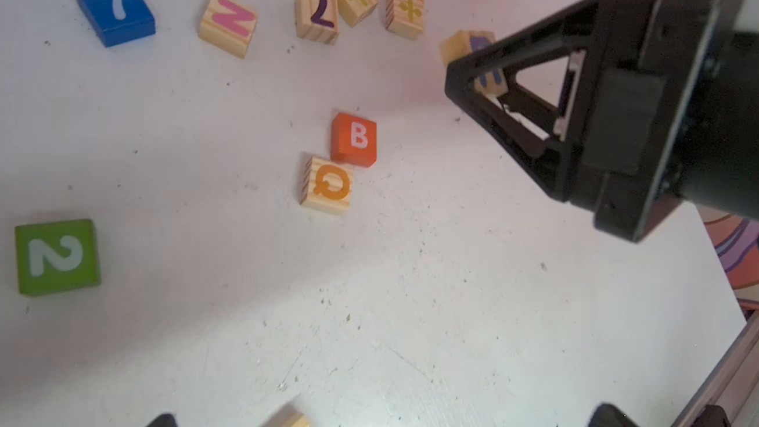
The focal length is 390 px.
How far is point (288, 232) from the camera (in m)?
0.250
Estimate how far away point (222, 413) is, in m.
0.209
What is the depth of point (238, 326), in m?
0.223
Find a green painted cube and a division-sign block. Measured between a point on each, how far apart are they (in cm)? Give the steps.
Green painted cube: pixel (55, 247), depth ≈ 18.2 cm
Division-sign block: pixel (229, 20), depth ≈ 25.3 cm
Gap in the image plane ≈ 14.4 cm
Depth gap = 25.3 − 18.2 = 7.1 cm
Straight-line distance = √(gap in the image plane² + depth gap²) = √(14.4² + 7.1²) = 16.1 cm
